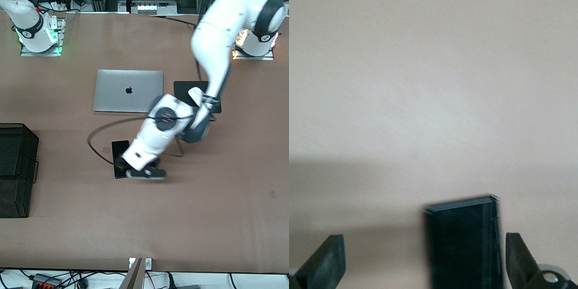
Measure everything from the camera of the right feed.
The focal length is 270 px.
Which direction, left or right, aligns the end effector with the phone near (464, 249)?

The answer is right.

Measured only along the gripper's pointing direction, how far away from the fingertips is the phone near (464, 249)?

That'd be 8.4cm.

